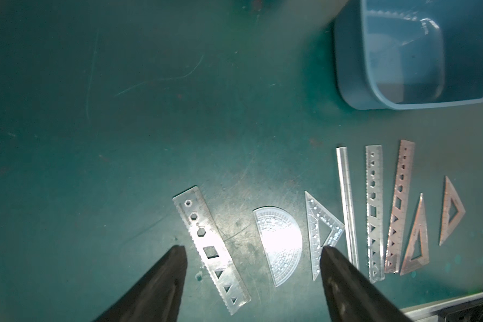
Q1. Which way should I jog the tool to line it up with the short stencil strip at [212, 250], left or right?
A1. left

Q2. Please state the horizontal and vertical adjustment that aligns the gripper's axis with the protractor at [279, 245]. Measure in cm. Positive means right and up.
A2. (3.5, -12.7)

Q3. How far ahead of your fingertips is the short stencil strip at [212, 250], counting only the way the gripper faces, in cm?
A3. 9.0

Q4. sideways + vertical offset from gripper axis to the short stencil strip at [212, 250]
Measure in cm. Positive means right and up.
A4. (-5.2, -11.3)

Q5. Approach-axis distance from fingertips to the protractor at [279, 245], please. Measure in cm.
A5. 10.8

